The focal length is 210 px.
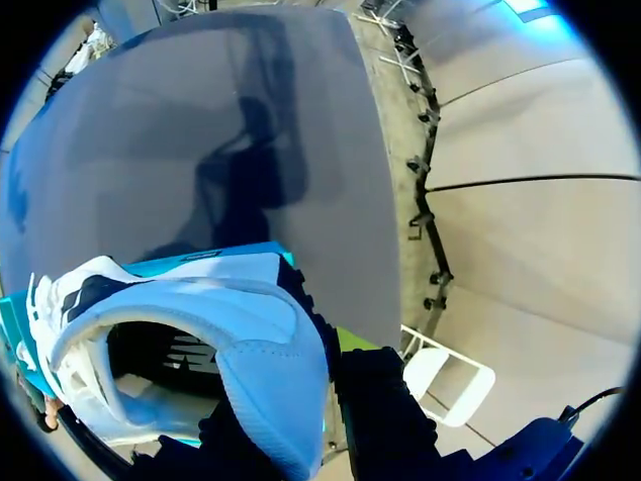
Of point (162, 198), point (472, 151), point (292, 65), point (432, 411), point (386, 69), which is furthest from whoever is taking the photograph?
point (386, 69)

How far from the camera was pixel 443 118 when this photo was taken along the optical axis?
1211 millimetres

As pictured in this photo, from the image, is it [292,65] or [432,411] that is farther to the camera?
[432,411]

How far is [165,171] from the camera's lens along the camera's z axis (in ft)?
0.92

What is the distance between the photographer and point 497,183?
2.329 feet

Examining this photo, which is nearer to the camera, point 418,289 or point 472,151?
point 472,151

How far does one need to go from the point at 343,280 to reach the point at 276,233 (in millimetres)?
146

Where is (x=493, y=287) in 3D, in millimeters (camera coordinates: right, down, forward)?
(1059, 277, 964)

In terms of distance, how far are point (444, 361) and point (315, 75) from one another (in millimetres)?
1513

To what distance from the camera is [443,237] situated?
1.26 m

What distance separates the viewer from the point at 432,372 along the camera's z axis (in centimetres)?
101.5

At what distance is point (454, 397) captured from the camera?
35.28 inches

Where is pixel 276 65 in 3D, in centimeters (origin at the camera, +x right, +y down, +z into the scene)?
(-8.8, -35.7, 31.8)

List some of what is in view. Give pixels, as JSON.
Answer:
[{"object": "shoe", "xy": [199, 312]}]

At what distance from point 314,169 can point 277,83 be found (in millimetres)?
196

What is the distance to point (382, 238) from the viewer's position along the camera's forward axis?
40.2cm

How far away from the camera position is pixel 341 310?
388 millimetres

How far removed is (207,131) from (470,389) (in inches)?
64.09
